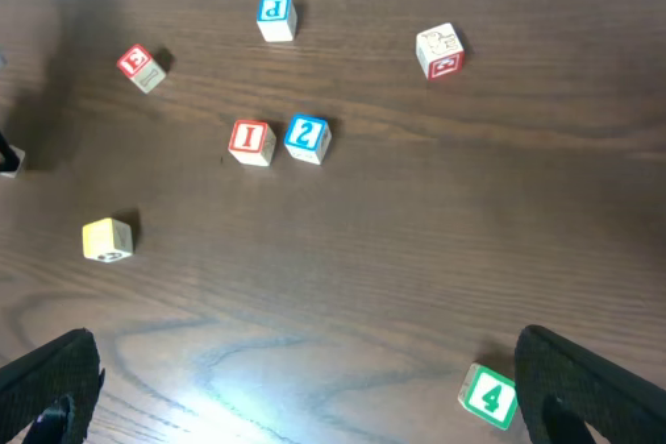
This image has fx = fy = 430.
How much is the width of the cube at (x=440, y=50)? No need to be exact.
4 cm.

From this vantage point, how far off is the cube at (x=440, y=50)? No need to be exact.
36 cm.

